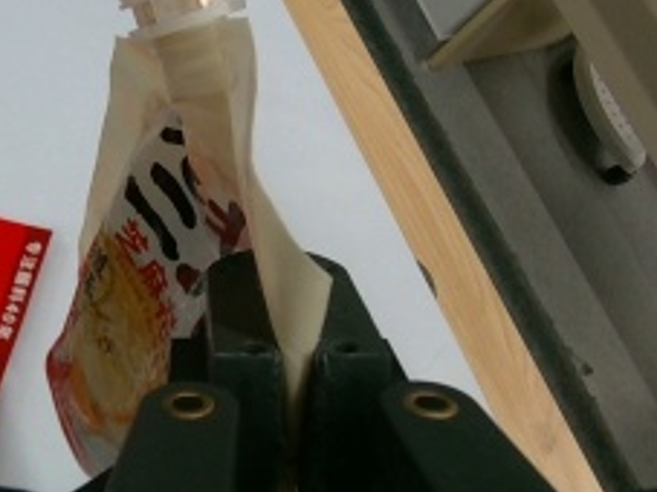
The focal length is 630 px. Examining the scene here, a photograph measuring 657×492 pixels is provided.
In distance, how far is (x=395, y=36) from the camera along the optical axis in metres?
1.66

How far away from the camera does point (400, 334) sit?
443mm

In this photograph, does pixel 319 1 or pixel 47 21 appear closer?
pixel 47 21

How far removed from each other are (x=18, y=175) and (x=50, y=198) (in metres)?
0.02

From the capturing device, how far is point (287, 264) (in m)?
0.09

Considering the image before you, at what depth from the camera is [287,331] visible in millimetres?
85

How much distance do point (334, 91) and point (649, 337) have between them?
1.46 metres

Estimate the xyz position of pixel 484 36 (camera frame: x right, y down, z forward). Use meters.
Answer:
(0.371, -0.513, 1.640)

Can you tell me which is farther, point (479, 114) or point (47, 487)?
point (479, 114)

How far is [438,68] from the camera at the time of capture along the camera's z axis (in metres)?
1.68

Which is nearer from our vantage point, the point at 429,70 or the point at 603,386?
the point at 603,386

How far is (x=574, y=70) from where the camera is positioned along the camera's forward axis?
1950 millimetres

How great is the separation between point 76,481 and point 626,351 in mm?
1591

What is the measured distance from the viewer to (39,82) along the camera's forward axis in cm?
36.1

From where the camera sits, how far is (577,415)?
4.805ft

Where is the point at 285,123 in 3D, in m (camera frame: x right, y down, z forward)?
(-0.033, -0.089, 0.461)

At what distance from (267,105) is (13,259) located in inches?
8.78

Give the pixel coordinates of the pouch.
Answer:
(163, 293)
